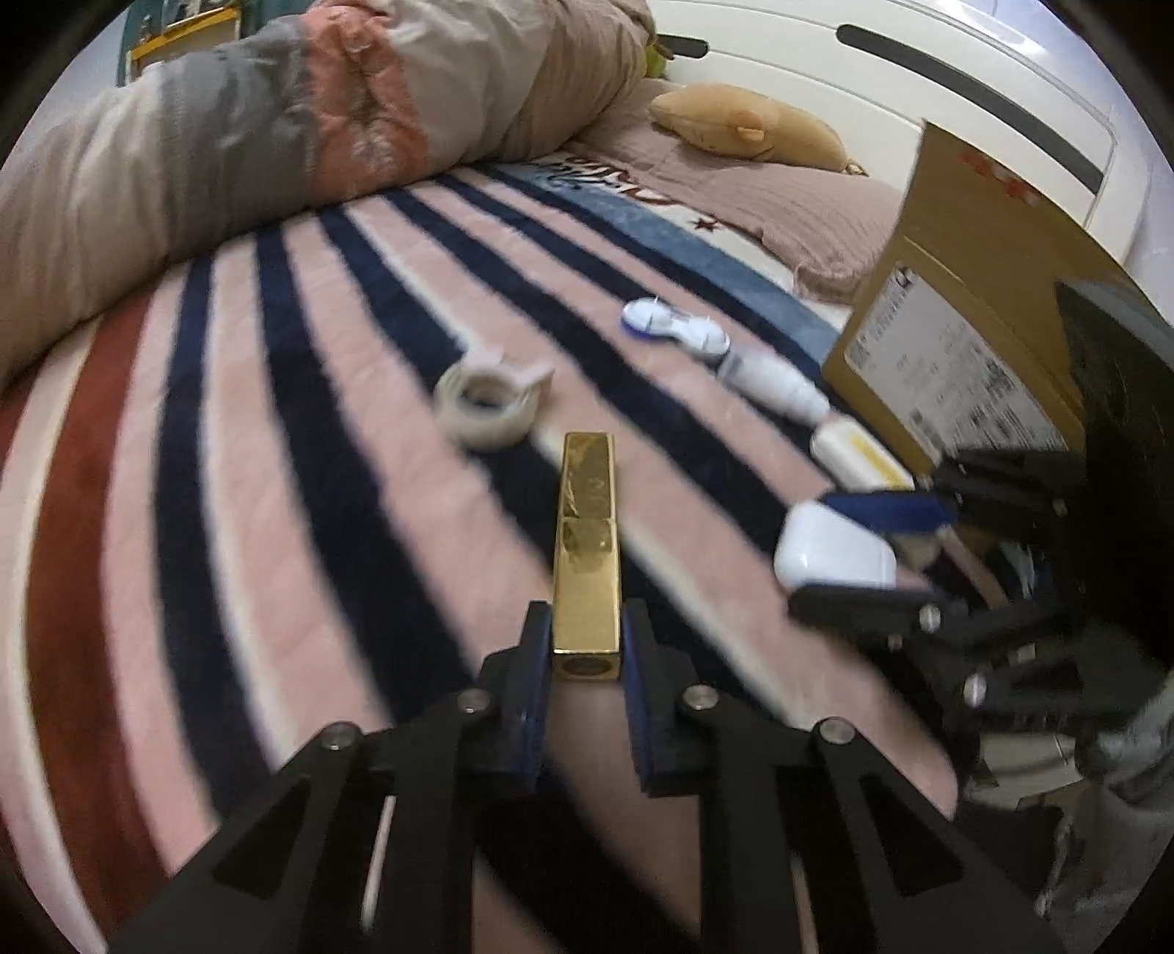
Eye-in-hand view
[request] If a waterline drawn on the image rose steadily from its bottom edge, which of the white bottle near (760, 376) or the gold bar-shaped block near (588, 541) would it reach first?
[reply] the gold bar-shaped block
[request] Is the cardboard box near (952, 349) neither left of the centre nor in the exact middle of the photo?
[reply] yes
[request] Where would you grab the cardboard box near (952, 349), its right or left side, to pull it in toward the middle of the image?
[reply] left
